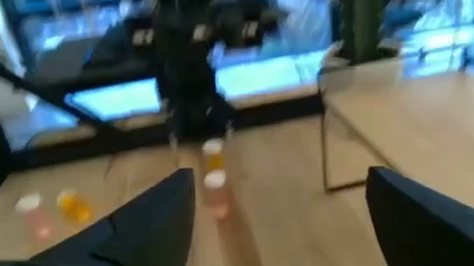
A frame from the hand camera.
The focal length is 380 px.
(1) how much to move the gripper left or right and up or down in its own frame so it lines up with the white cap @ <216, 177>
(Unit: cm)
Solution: left by 5.7 cm and down by 19.5 cm
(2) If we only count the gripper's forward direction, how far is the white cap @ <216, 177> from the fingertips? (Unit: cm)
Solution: 34.6 cm
